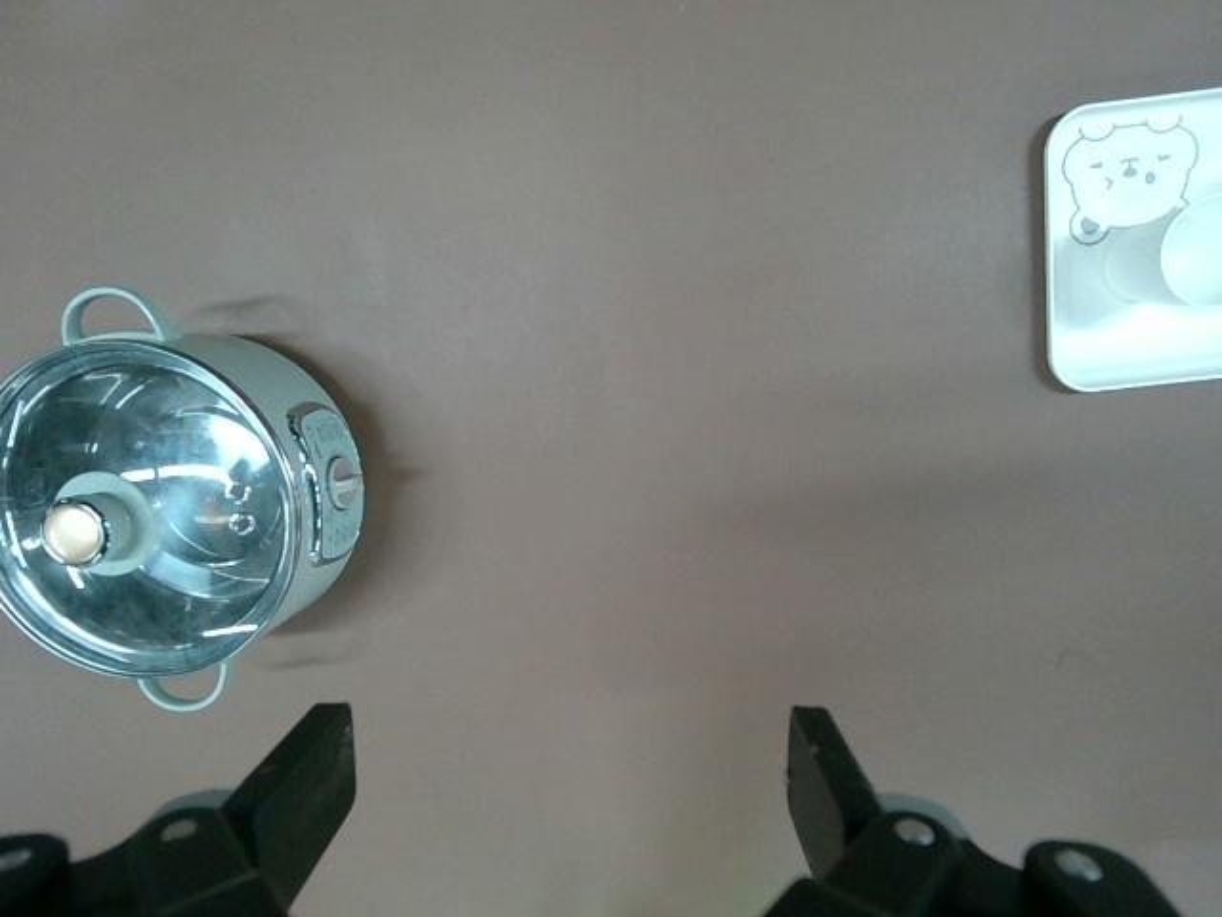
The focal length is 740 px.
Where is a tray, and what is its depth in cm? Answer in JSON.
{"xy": [1108, 344], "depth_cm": 59.7}
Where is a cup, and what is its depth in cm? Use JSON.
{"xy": [1194, 258], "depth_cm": 49.9}
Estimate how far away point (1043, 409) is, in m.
0.613
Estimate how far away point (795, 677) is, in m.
0.657
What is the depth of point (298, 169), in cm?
60.4
